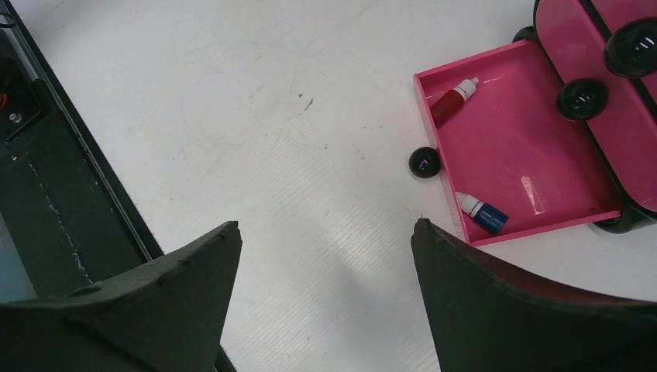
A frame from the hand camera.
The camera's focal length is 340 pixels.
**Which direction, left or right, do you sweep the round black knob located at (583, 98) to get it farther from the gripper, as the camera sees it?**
right

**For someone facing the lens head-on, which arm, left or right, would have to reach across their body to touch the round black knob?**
right

